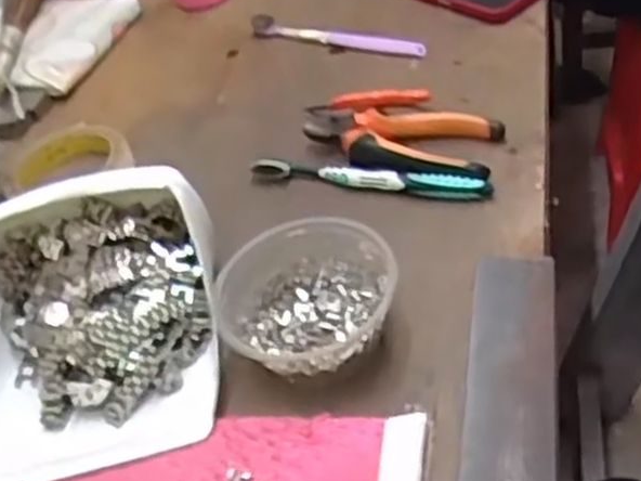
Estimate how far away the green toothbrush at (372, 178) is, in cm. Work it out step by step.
Edge pixels: (251, 172), (492, 190)
True span across the view ≈ 17.8 cm
Span in the image = √((492 - 251)² + (190 - 172)²) = 242 px
Focal length ≈ 850 px
Depth = focal length × true span / span in the image = 850 × 17.8 / 242 = 62.5 cm
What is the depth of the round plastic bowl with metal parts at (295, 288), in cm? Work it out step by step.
Edge pixels: (214, 296), (394, 296)
True span across the view ≈ 10.7 cm
Span in the image = 394 - 214 = 180 px
Depth = focal length × true span / span in the image = 850 × 10.7 / 180 = 50.5 cm
